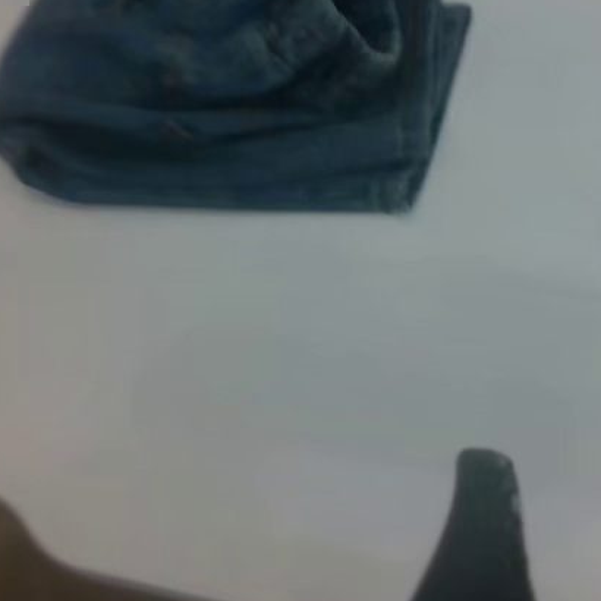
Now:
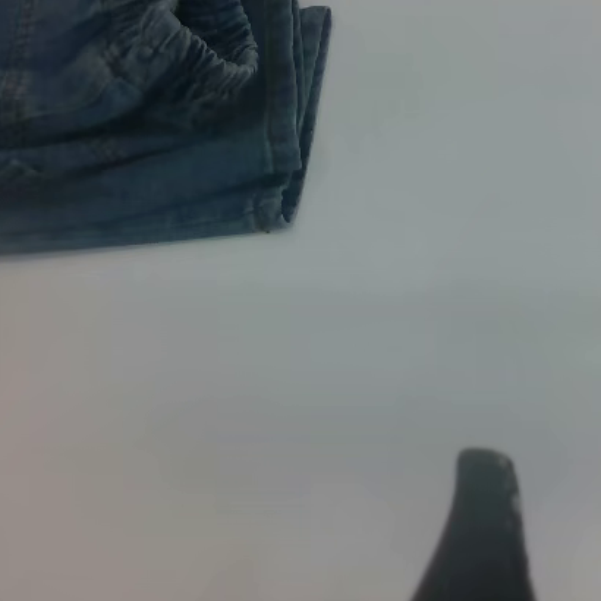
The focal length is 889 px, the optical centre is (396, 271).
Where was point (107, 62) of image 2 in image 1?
[266, 40]
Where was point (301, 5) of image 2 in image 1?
[444, 1]
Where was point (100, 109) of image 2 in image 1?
[252, 82]
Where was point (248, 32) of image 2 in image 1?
[395, 24]
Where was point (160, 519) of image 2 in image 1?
[267, 465]
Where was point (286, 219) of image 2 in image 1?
[408, 202]
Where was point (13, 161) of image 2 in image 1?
[168, 121]
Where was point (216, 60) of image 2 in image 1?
[364, 48]
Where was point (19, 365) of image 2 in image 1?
[155, 308]
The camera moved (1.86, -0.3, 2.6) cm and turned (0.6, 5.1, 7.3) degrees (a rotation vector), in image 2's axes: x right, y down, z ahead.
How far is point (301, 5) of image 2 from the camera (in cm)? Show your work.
Same point in image 1: (444, 1)
Lens distortion: small
With the camera's turn undone = (444, 1) rotated by (-0.6, -5.1, -7.3) degrees = (331, 12)
Disparity in x = 331 - 301 = 30 px
Pixels from centre = 331 - 396 = -65 px
Depth = (focal length * move right - pixels from centre * move ahead) / disparity = (889 * 1.86 - (-65) * 2.6) / 30 = (1653.54 - (-169)) / 30 = 1822.54 / 30 = 60.8 cm
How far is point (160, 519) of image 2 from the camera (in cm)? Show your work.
Same point in image 1: (267, 465)
Lens distortion: small
With the camera's turn undone = (267, 465) rotated by (-0.6, -5.1, -7.3) degrees = (212, 498)
Disparity in x = 212 - 160 = 52 px
Pixels from centre = 212 - 396 = -184 px
Depth = (focal length * move right - pixels from centre * move ahead) / disparity = (889 * 1.86 - (-184) * 2.6) / 52 = (1653.54 - (-478.4)) / 52 = 2131.94 / 52 = 41.0 cm
